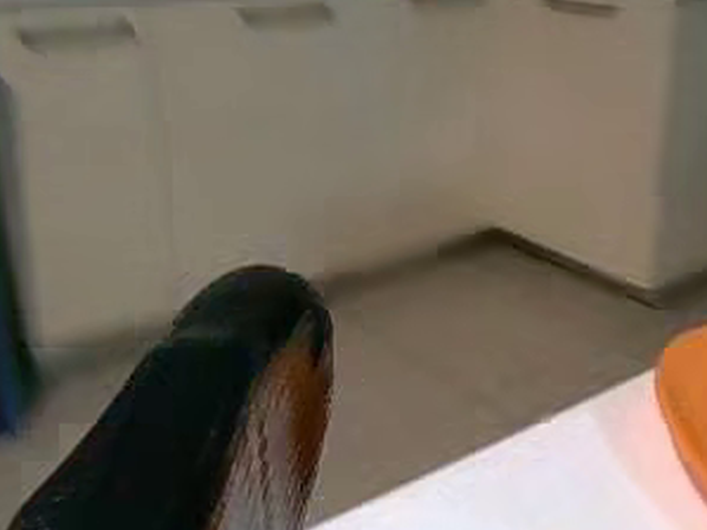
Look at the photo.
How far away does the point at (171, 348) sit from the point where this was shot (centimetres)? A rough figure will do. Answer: about 8 centimetres
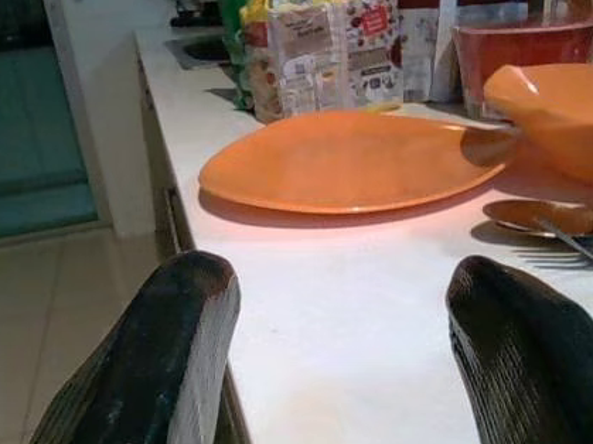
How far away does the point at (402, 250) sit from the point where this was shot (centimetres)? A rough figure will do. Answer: about 32 centimetres
